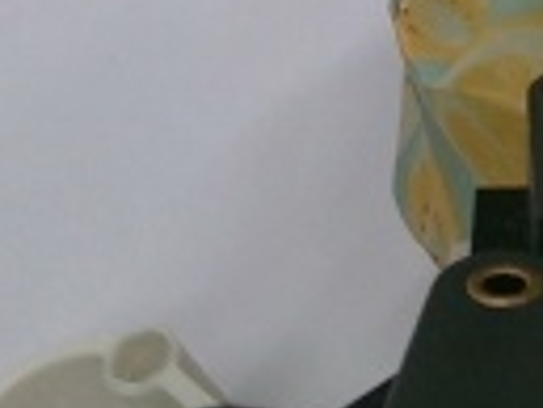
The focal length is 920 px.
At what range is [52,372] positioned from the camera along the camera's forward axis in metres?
0.226

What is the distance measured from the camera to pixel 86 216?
0.306 m

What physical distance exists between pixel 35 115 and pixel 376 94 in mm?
121

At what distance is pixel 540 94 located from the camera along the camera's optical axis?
10.1cm

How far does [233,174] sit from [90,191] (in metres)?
0.047

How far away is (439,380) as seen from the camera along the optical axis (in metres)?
0.063

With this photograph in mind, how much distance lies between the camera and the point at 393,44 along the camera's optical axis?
0.307 m

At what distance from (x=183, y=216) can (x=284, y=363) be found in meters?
0.064

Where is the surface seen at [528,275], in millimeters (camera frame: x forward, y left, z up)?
(72, -20, -6)

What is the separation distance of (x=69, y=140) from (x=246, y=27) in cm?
6.9

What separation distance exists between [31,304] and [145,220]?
38 millimetres

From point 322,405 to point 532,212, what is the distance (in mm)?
166

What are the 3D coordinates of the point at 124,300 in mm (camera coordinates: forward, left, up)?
(280, 39, -26)

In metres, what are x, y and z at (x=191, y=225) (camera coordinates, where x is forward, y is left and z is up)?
(0.288, 0.022, -0.006)

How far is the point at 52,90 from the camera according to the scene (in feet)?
1.143

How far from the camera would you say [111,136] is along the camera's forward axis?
0.324m

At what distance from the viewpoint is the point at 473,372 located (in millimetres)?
63

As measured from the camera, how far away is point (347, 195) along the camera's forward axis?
0.274 m
